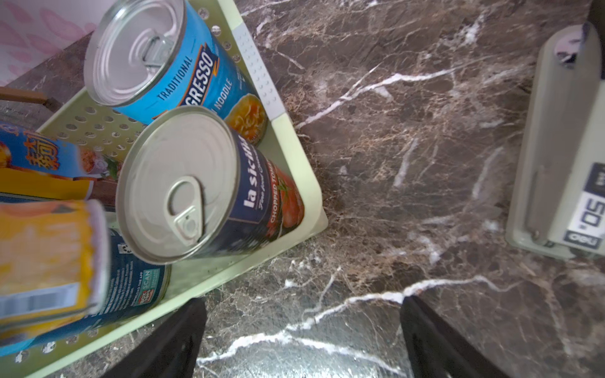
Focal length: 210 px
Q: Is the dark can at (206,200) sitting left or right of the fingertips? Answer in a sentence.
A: Aligning the TCP with the dark can at (206,200) requires a shift to the left.
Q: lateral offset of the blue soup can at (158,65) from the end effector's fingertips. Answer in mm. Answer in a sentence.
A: Lining my fingers up with the blue soup can at (158,65) takes a sideways move of 87 millimeters to the left.
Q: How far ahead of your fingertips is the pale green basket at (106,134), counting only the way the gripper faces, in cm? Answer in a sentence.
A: The remaining forward travel before the fingers are even with the pale green basket at (106,134) is 18.0 centimeters.
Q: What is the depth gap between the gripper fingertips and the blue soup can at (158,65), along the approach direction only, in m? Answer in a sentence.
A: The along-axis distance from the fingertips to the blue soup can at (158,65) works out to 0.082 meters.
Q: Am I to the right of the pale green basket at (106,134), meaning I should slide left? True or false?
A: True
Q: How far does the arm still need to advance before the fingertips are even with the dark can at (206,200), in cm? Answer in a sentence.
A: To be level with the dark can at (206,200), the gripper must still advance 2.3 centimeters.
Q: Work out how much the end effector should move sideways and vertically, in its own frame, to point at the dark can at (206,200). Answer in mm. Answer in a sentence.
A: In the tool frame, pointing the fingers straight at the dark can at (206,200) calls for a shift of 44 millimeters to the left and 40 millimeters up.
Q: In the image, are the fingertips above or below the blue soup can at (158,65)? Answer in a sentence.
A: In the image, the fingertips are below the blue soup can at (158,65).
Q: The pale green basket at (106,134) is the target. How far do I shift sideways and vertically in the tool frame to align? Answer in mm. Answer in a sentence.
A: The alignment correction needed for the pale green basket at (106,134) in the tool frame is 226 millimeters to the left and 32 millimeters up.
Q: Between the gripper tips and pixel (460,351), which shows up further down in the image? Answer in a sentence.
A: Pixel (460,351) is further down in the image.
